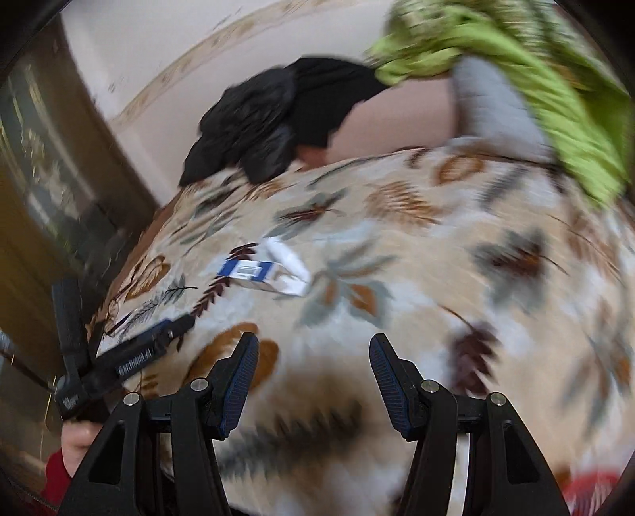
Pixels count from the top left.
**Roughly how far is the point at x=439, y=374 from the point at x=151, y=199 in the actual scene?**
1368 millimetres.

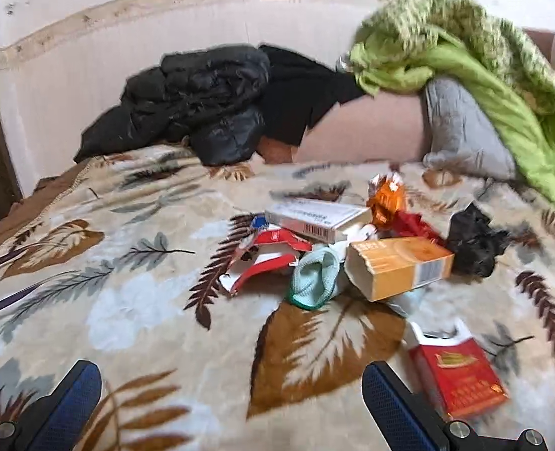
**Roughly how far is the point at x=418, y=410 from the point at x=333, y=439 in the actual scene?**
109 millimetres.

